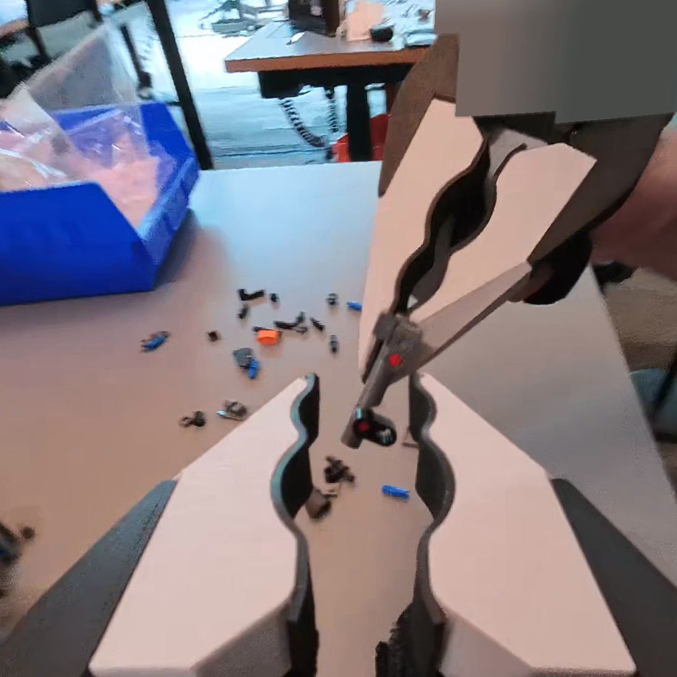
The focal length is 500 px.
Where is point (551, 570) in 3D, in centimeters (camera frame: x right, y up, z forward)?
(3.2, -3.6, 6.8)

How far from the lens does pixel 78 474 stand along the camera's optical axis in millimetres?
316

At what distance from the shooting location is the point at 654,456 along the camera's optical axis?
267 millimetres

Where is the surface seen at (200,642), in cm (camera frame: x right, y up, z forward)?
(-1.8, -4.0, 6.0)

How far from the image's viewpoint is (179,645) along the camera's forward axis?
6.0cm

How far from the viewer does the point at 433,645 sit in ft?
0.21

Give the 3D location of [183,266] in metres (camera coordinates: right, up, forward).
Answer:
(-0.151, 0.061, 0.523)

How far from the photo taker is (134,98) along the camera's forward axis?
1.817ft

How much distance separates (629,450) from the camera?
0.27 metres

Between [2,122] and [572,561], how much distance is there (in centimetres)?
67.8

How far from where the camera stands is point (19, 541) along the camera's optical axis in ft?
0.91

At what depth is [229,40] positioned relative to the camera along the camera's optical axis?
544.3 cm

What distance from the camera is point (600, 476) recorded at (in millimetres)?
262

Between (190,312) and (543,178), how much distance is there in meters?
0.34

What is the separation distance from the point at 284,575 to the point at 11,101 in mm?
654
